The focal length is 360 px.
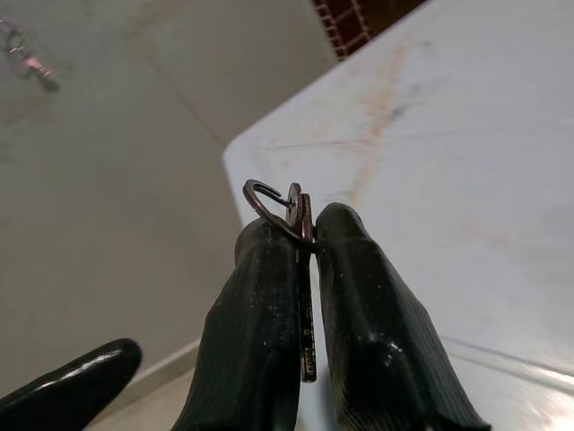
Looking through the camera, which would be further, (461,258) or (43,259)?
(43,259)

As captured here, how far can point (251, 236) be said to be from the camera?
0.079 meters

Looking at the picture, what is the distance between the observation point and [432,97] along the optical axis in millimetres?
231

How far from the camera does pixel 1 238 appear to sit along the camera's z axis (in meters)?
0.813

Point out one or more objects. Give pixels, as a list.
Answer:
- key (304,269)

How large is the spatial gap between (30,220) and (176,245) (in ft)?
1.041

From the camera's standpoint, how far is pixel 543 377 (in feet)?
0.353

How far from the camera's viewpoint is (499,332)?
12.1 cm

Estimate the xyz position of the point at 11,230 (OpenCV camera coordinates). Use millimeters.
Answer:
(-617, 41, 808)

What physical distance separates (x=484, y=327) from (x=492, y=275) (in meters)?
0.021

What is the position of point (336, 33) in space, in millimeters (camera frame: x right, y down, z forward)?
(90, -316, 639)

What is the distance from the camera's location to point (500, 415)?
107 mm

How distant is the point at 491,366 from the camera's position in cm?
11.6

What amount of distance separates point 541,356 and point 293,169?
7.08 inches

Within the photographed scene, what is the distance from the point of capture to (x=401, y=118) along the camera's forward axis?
0.761 feet

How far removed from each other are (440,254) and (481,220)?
0.075ft

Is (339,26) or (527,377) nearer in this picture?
(527,377)

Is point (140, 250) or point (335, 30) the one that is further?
point (140, 250)
